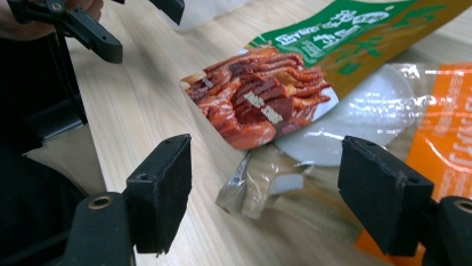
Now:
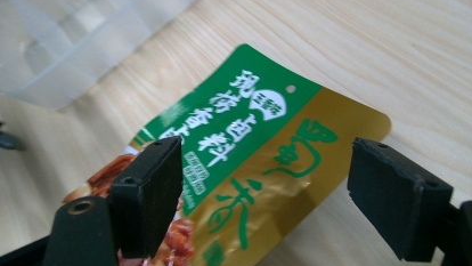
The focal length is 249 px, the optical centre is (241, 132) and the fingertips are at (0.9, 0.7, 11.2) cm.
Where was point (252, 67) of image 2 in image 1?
[350, 7]
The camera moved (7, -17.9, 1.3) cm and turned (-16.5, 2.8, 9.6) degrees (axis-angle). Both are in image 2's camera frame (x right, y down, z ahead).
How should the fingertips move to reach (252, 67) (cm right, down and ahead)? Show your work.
Match in image 1: (350, 7)
Lens distortion: small
With the camera's turn undone = (350, 7) rotated by (16.5, -2.8, -9.6) degrees = (326, -118)
Disparity in y = -118 - 67 = -185 px
Pixels from centre = -118 - 132 = -250 px
Depth = (focal length * move down - pixels from centre * move ahead) / disparity = (249 * (-17.9) - (-250) * 1.3) / (-185) = (-4457.1 - (-325)) / (-185) = -4132.1 / (-185) = 22.3 cm
Right of the camera = (x - centre x) * depth / focal length = (252 - 241) * 22.3 / 249 = 1.0 cm
Down from the camera = (y - centre y) * depth / focal length = (67 - 132) * 22.3 / 249 = -5.8 cm
From the fingertips = (right, down, depth) - fingertips = (1.0, -5.8, 22.3) - (0.9, 0.7, 11.2) = (0.1, -6.5, 11.1) cm
Is that point where the fingertips would close? no
